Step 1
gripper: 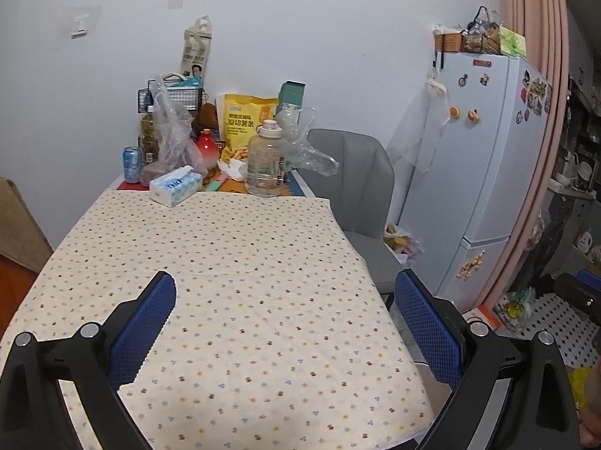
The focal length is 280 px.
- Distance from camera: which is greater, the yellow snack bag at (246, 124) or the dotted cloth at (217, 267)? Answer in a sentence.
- The yellow snack bag is further.
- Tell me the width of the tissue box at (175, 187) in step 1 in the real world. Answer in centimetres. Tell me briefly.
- Maybe 8.5 centimetres.
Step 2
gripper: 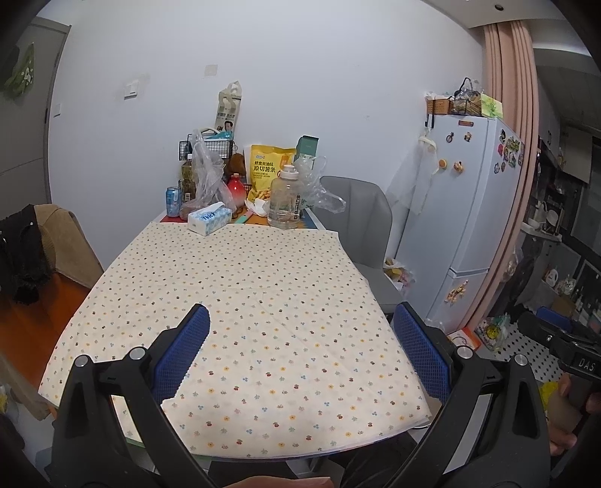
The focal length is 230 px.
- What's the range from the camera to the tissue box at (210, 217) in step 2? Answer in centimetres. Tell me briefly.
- Approximately 69.5 centimetres.
